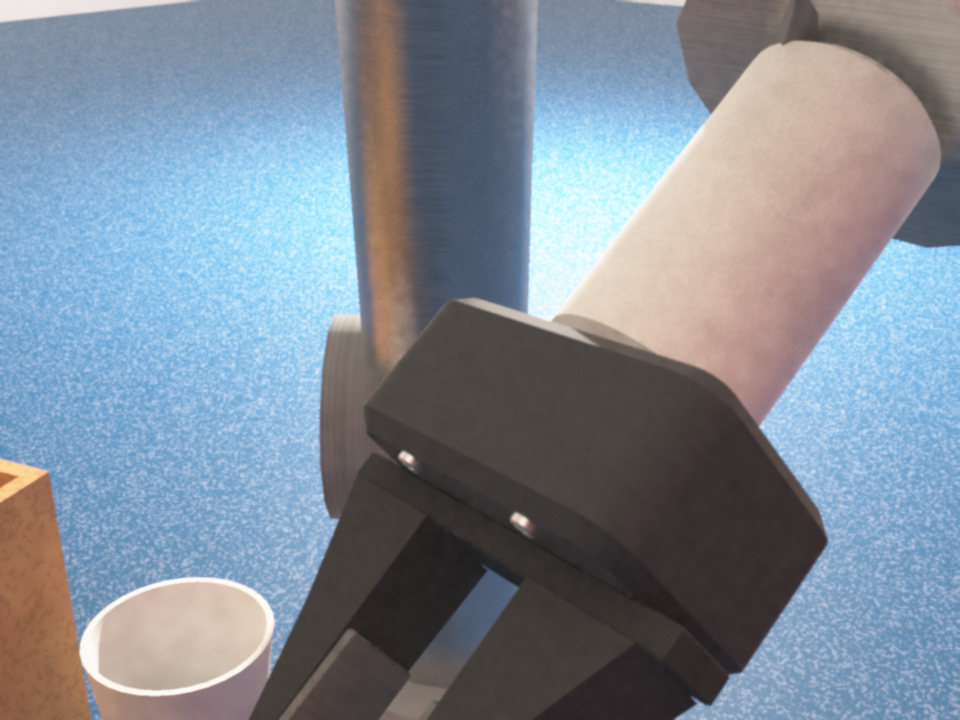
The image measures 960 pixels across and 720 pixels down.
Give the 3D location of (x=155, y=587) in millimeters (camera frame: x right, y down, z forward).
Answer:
(-165, 116, 578)

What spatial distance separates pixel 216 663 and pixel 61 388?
51.1cm

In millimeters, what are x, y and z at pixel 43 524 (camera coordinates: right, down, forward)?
(-211, 79, 548)

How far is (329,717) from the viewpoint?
0.20 meters

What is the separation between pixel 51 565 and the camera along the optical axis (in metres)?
0.56

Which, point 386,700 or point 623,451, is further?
point 386,700

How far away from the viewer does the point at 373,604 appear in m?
0.20

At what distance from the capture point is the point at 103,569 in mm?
767

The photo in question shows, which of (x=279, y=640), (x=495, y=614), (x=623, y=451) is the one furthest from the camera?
(x=279, y=640)

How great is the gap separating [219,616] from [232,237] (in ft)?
2.99

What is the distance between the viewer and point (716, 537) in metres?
0.17

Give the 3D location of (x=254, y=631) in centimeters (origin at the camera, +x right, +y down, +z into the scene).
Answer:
(-11.4, 13.7, 57.5)

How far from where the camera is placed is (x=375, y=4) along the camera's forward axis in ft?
1.38

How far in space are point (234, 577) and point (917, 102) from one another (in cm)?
63.3

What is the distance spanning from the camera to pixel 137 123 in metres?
2.04

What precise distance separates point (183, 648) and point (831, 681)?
370 mm

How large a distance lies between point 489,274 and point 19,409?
25.35 inches

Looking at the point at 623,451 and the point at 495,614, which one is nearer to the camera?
the point at 623,451

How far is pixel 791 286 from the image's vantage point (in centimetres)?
19.8

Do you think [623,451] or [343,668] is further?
[343,668]

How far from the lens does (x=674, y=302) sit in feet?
0.64

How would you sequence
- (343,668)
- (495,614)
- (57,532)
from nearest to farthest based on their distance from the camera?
(343,668), (57,532), (495,614)

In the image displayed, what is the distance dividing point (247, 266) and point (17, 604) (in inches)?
32.51
